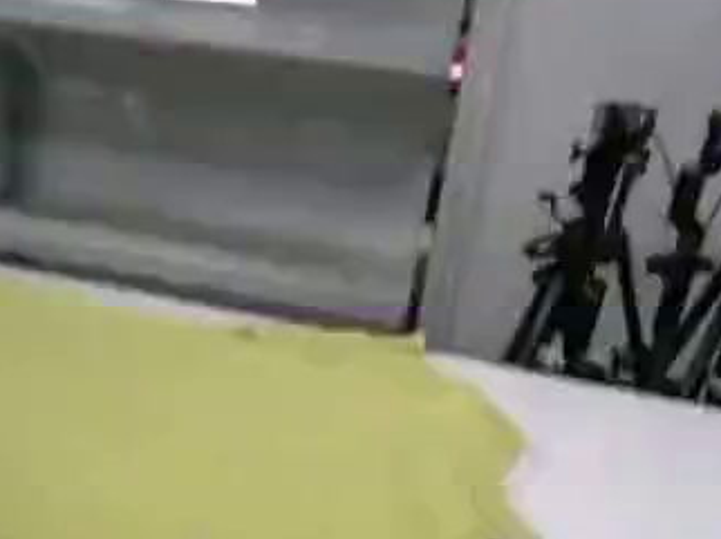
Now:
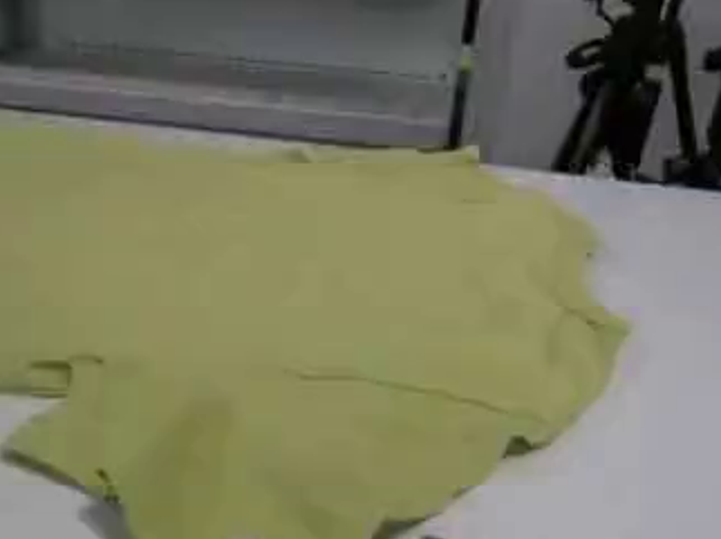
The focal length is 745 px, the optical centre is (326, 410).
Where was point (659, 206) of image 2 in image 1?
[592, 410]
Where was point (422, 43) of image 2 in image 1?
[386, 220]
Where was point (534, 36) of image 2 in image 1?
[495, 226]
